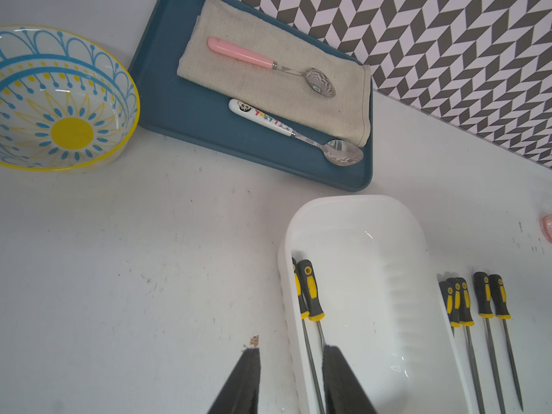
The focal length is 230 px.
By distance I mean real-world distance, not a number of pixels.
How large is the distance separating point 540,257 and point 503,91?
308mm

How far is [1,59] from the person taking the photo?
0.212 metres

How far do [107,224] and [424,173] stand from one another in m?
0.476

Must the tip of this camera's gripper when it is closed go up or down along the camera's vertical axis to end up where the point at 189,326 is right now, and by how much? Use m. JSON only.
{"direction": "down", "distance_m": 0.056}

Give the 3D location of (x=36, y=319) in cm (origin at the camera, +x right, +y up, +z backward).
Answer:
(-20.3, -8.9, -19.0)

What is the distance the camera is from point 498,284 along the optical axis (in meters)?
0.352

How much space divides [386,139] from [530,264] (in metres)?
0.354

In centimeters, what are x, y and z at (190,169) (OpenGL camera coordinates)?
(-10.0, 4.0, -27.4)

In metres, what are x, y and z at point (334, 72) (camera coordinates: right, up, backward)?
(0.094, 0.199, -0.380)

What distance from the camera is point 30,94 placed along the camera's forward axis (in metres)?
0.228

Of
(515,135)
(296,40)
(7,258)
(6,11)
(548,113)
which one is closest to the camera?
(7,258)

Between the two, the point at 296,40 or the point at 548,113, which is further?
the point at 548,113

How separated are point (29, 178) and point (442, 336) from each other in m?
0.441

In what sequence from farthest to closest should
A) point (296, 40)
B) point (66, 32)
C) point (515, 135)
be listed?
point (515, 135) > point (296, 40) > point (66, 32)

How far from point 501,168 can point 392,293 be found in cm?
43.7

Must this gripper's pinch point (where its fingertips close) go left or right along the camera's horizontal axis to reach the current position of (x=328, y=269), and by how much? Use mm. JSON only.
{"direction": "right", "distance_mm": 66}

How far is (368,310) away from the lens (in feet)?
0.935

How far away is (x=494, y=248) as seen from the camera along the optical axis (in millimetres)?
412

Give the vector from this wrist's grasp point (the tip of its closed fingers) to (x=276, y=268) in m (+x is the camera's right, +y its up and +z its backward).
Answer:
(0.001, -0.013, -0.174)

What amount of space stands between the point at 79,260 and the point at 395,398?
1.190ft

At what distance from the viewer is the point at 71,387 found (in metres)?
0.183

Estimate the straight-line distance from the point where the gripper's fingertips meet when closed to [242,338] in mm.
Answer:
162

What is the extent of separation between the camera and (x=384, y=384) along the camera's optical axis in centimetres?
26.2

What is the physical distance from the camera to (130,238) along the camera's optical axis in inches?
9.08

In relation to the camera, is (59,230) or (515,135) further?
(515,135)

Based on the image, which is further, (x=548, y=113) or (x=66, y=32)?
(x=548, y=113)

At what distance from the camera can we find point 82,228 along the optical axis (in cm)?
22.1
